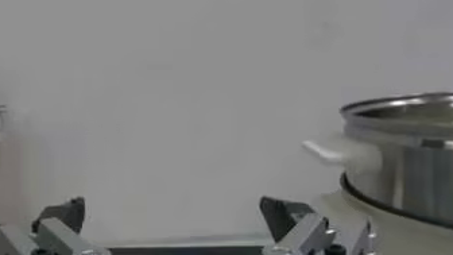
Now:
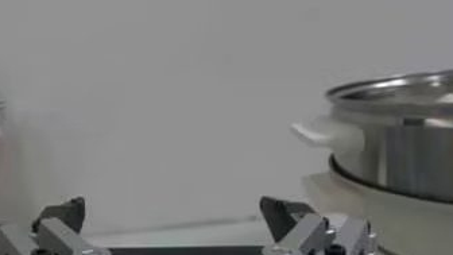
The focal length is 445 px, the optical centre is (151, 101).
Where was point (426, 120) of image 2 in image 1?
[446, 142]
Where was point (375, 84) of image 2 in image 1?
[392, 101]
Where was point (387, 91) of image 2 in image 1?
[404, 109]
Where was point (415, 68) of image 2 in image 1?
[427, 86]
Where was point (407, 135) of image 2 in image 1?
[426, 157]
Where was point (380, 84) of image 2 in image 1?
[398, 102]
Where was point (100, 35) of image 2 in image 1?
[106, 41]
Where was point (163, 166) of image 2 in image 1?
[166, 177]
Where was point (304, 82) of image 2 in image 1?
[312, 97]
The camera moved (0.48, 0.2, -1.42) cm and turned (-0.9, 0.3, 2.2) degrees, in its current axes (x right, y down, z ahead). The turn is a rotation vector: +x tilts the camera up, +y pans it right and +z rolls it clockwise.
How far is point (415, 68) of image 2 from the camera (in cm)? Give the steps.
In image 1: (427, 86)
Lens distortion: small
Without the rotation = (427, 86) rotated by (0.9, -0.3, -2.2) degrees = (423, 69)
Shift in x = 423 - 415 = 8 px, too small to triangulate
Depth by eye ≈ 69.2 cm
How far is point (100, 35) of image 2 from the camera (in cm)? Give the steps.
In image 1: (106, 41)
Lens distortion: small
Without the rotation = (106, 41) rotated by (0.9, -0.3, -2.2) degrees = (101, 36)
Shift in x = 101 - 100 = 1 px, too small to triangulate
Depth by eye ≈ 71.6 cm
